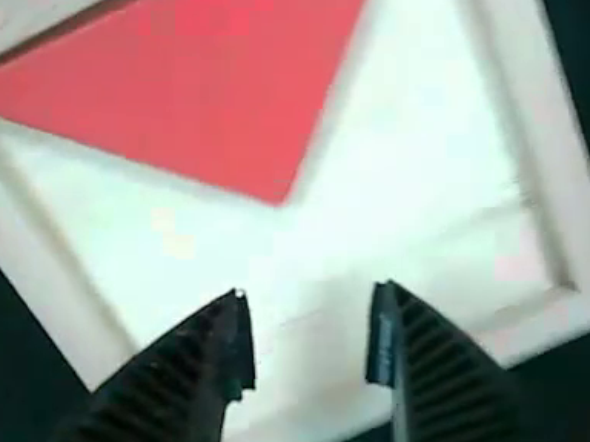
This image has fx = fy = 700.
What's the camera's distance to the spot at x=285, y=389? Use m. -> 0.175 metres.
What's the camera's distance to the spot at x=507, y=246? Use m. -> 0.166 metres.
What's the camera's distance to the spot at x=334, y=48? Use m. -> 0.141 metres.
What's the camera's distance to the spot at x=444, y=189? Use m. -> 0.161 metres.
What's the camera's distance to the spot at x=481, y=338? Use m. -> 0.171 metres.
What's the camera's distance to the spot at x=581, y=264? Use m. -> 0.168 metres.
